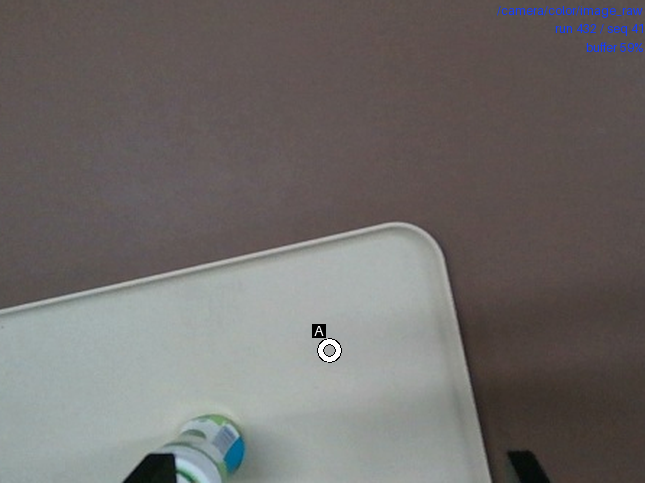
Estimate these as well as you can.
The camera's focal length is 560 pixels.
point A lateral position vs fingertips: Left by 27 millimeters
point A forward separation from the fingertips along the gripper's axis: 247 millimeters
